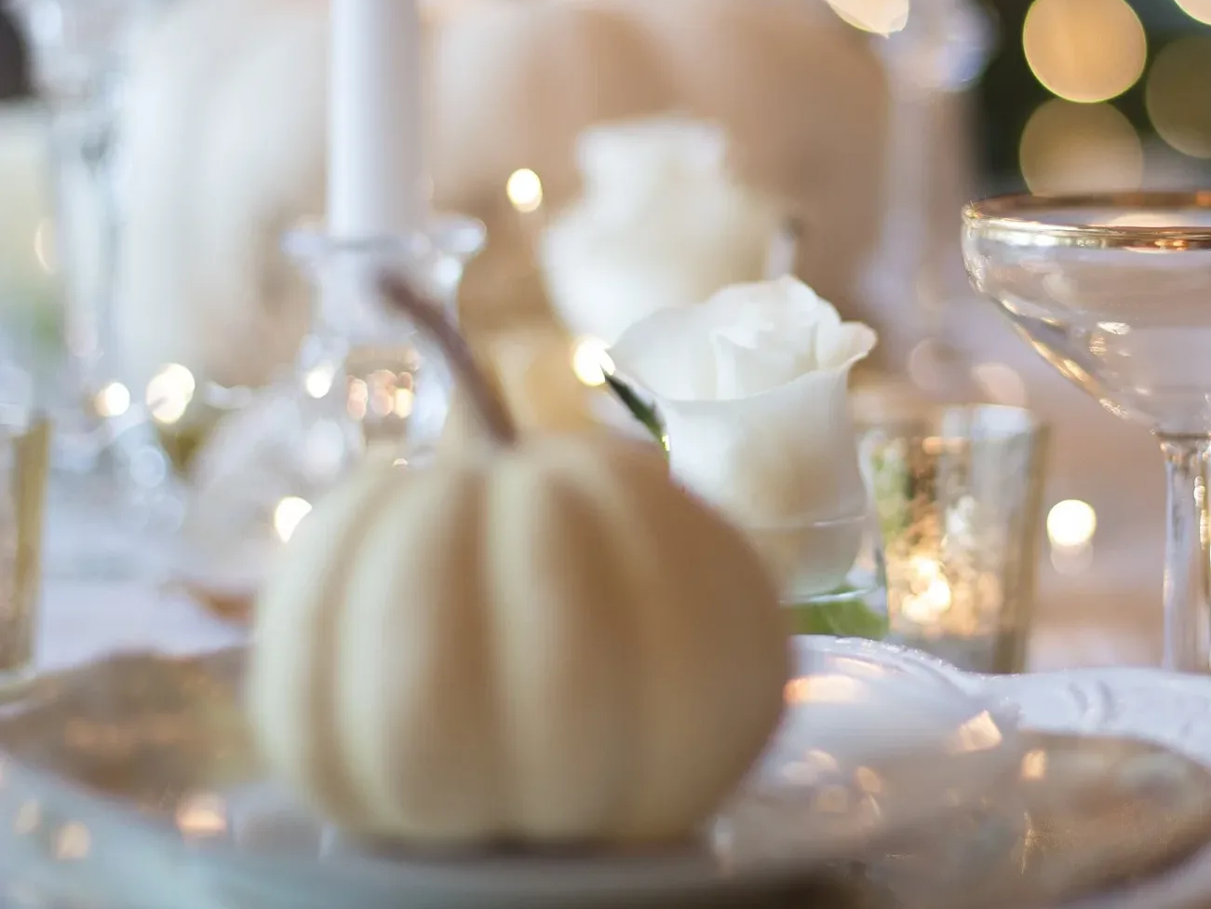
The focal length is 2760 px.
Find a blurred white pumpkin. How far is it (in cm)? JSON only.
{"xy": [477, 125], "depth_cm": 96.7}
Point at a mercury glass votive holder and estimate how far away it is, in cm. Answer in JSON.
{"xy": [959, 527], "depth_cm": 65.2}
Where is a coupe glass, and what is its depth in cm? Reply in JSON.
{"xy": [1190, 327], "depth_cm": 55.7}
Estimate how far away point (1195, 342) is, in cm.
56.0
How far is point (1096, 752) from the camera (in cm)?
49.6
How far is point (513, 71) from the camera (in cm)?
97.5
